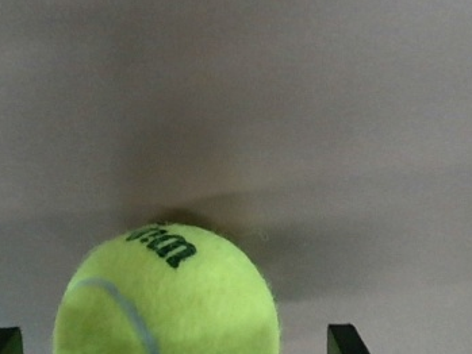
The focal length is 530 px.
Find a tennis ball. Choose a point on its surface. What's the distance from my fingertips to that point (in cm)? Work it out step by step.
Where the fingertips would meet: pixel (175, 335), depth ~ 16.4 cm
Tennis ball: pixel (167, 331), depth ~ 12.5 cm
Forward = object depth - fingertip depth = 12.5 - 16.4 = -3.9 cm
Right of the fingertips ~ 0.0 cm
Down from the fingertips ~ -1.5 cm
Straight-line distance = sqrt(forward**2 + right**2 + down**2) = sqrt((-3.9)**2 + 0.0**2 + (-1.5)**2) = 4.2 cm
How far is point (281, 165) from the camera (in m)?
0.162
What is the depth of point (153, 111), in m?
0.156
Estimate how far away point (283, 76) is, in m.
0.151
